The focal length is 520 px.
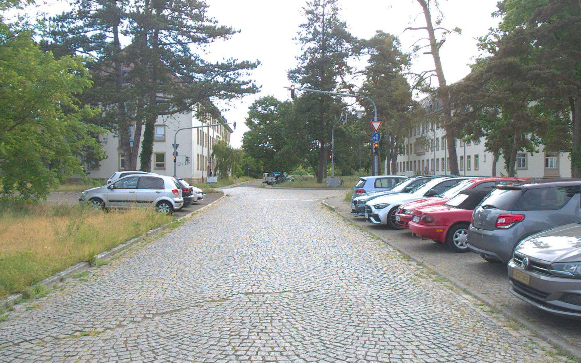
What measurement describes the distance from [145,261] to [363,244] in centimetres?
481

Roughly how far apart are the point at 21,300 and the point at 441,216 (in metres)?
7.67

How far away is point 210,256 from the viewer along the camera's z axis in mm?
9775

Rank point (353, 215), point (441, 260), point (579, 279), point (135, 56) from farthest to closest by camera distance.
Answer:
1. point (135, 56)
2. point (353, 215)
3. point (441, 260)
4. point (579, 279)

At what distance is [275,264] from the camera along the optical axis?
350 inches

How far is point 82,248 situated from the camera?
10.2m

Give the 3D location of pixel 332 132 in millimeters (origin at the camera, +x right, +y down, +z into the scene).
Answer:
(4667, -5161, 57721)

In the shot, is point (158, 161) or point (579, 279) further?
point (158, 161)

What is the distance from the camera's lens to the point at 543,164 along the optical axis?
6990 centimetres

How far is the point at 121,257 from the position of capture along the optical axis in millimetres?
10303

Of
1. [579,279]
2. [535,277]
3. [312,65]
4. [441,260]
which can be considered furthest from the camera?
[312,65]

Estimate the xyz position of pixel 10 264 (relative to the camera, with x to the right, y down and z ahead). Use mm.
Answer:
(-4074, 1156, 7685)

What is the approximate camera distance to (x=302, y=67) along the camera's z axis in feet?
211

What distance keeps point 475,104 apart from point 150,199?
42.8 ft

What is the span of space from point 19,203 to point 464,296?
1618 centimetres

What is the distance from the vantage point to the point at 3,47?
1758 centimetres

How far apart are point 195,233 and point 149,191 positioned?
6221mm

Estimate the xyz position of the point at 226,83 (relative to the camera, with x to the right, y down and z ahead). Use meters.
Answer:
(-4.70, -6.81, 38.06)

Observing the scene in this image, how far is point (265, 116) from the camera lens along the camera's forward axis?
78954 millimetres

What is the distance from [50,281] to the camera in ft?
25.3

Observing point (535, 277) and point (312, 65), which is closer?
point (535, 277)

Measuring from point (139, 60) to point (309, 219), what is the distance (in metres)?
23.7

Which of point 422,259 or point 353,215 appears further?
point 353,215
